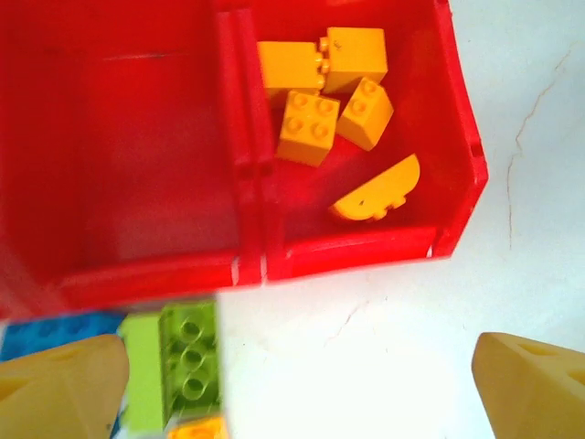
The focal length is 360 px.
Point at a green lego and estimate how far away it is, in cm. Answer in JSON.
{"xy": [192, 389], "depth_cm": 20.9}
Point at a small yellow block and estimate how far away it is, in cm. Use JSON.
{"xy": [307, 133], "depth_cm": 21.7}
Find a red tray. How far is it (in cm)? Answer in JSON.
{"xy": [147, 191], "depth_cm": 24.0}
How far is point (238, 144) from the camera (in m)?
0.174
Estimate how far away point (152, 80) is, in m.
0.250
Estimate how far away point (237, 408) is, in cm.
23.1
